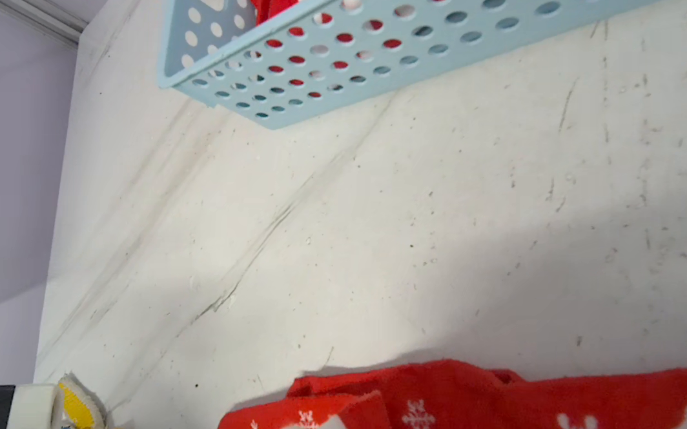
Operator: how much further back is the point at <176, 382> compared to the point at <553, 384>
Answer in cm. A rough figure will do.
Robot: From the camera, the point at <176, 382> is more distant than the point at <553, 384> by 15 cm.
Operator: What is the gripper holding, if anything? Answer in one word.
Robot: Nothing
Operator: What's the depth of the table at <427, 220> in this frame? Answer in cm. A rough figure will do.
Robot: The table at <427, 220> has a depth from the camera of 22 cm.
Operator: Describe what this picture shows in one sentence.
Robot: A light blue plastic basket with round holes and some red fabric with white snowflake patterns are on a white, marble-look surface.
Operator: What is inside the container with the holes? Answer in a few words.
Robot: Something red is in it
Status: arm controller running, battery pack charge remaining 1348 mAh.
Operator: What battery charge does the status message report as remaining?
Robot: The remaining battery charge is 1348 mAh.
